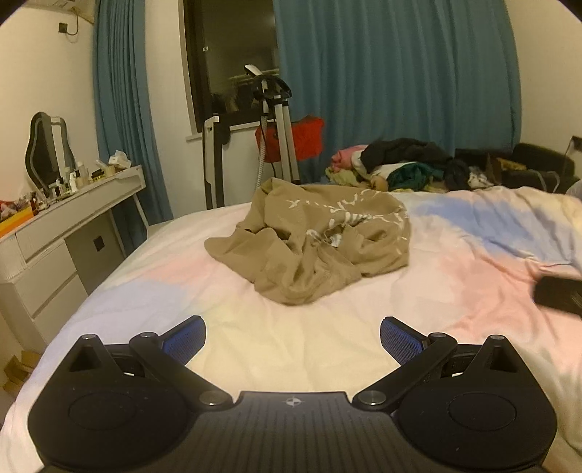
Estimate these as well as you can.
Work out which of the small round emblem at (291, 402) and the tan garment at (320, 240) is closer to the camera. The small round emblem.
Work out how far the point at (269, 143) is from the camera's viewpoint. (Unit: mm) Approx. 1276 mm.
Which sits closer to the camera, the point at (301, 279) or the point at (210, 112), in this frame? The point at (301, 279).
